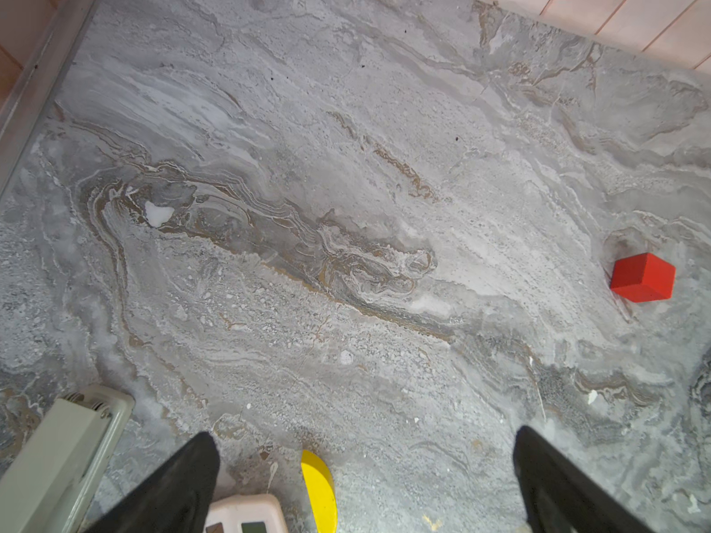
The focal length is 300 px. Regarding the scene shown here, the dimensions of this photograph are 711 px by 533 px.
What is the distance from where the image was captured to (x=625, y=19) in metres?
0.339

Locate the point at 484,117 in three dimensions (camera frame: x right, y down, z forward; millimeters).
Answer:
(127, -137, 295)

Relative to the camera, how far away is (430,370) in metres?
0.236

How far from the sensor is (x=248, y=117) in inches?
10.37

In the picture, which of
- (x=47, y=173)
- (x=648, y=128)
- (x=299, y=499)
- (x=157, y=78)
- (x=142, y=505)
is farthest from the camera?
(x=648, y=128)

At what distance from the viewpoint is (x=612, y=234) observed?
0.285m

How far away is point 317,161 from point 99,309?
0.191 m

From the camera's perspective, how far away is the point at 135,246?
23.0 centimetres

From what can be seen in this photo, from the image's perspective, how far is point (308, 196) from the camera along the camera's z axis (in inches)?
10.02

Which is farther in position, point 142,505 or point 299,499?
point 299,499

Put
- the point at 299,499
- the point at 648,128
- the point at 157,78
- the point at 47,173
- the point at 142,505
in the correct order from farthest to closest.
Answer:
1. the point at 648,128
2. the point at 157,78
3. the point at 47,173
4. the point at 299,499
5. the point at 142,505

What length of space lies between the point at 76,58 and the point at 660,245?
550 millimetres

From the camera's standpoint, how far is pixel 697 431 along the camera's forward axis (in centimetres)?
25.2

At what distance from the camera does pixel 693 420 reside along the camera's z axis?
0.834ft

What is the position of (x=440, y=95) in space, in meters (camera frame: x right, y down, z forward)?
(0.083, -0.156, 0.294)

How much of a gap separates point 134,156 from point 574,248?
386mm

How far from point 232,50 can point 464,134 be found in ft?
0.731

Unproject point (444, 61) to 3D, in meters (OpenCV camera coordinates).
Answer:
(0.090, -0.192, 0.303)

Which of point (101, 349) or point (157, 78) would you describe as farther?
point (157, 78)

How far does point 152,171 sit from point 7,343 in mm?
143

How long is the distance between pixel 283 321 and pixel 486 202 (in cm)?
20.5

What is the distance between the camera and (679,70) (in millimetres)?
345

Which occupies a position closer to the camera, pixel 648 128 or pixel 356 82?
pixel 356 82
